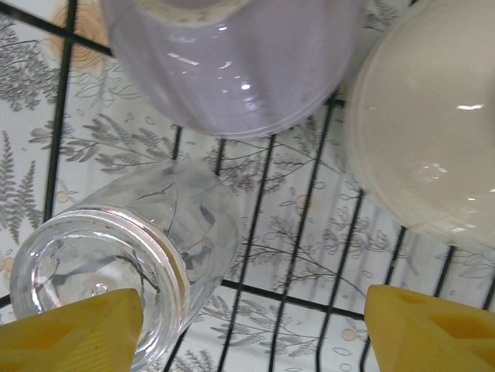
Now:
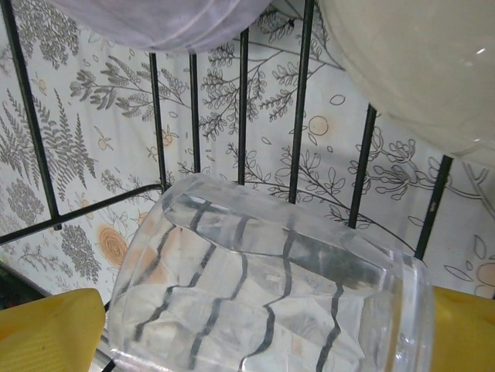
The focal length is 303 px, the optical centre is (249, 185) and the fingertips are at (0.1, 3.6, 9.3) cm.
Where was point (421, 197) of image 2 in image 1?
[371, 257]
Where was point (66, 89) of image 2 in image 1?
[23, 134]
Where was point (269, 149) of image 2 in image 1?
[260, 217]
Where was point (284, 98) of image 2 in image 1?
[278, 178]
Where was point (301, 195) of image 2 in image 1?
[283, 255]
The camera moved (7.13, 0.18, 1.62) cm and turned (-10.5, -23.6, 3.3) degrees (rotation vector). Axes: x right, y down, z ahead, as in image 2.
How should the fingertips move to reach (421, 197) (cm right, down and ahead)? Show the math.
In image 1: (371, 257)
Lens distortion: small
Corrected for the turn = (371, 257) rotated by (10.5, 23.6, -3.3) degrees = (554, 199)
Parallax in x = 554 - 421 = 133 px
Pixels from centre = 554 - 249 = 305 px
Depth = (focal length * move right - pixels from centre * move ahead) / parallax = (303 * 7.13 - 305 * 1.62) / 133 = (2160.39 - 494.1) / 133 = 1666.29 / 133 = 12.5 cm
Right of the camera = (x - centre x) * depth / focal length = (421 - 249) * 12.5 / 303 = 7.1 cm
Down from the camera = (y - centre y) * depth / focal length = (197 - 185) * 12.5 / 303 = 0.5 cm
Offset = (right, down, depth) - fingertips = (7.1, 0.5, 12.5) - (0.1, 3.6, 9.3) = (7.0, -3.1, 3.2) cm
Between the fingers? no
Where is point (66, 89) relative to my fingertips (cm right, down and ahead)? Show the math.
In image 1: (23, 134)
Lens distortion: small
Corrected for the turn = (23, 134) rotated by (10.5, 23.6, -3.3) degrees = (170, 97)
Parallax in x = 170 - 66 = 104 px
Pixels from centre = 170 - 249 = -79 px
Depth = (focal length * move right - pixels from centre * move ahead) / parallax = (303 * 7.13 - (-79) * 1.62) / 104 = (2160.39 - (-127.98)) / 104 = 2288.37 / 104 = 22.0 cm
Right of the camera ≈ -13.5 cm
Down from the camera ≈ -7.1 cm
Offset = (right, down, depth) - fingertips = (-13.5, -7.1, 22.0) - (0.1, 3.6, 9.3) = (-13.6, -10.7, 12.7) cm
Between the fingers? no
